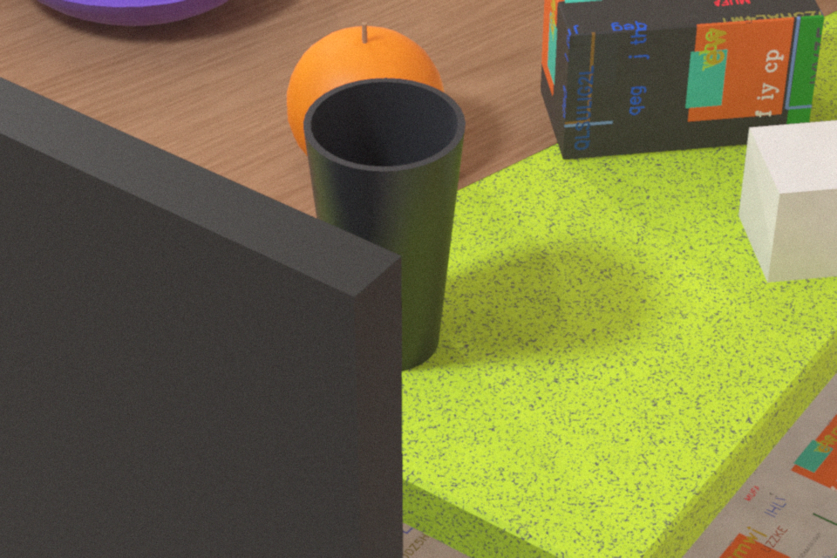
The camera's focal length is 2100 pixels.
<question>What's the length of the vector from the box near <675, 71> to the cup near <392, 194>?
[a] 4.0 in
[b] 8.7 in</question>
<answer>b</answer>
<question>Tell me the distance between the camera and the cup near <392, 194>.
[a] 70.5 in
[b] 32.8 in</question>
<answer>b</answer>
<question>how far away is point <546, 532> from the camera in this shot
[a] 32.7 in
[b] 56.2 in</question>
<answer>a</answer>
<question>please estimate depth for the box near <675, 71>
[a] 18.4 in
[b] 39.3 in</question>
<answer>b</answer>
